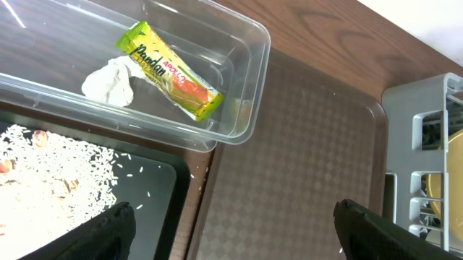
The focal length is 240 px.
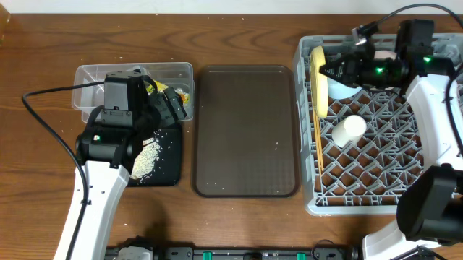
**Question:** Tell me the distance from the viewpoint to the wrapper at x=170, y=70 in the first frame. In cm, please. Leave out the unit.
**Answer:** 28.8

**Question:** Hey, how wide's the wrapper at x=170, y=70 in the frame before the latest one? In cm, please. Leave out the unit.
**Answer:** 4.5

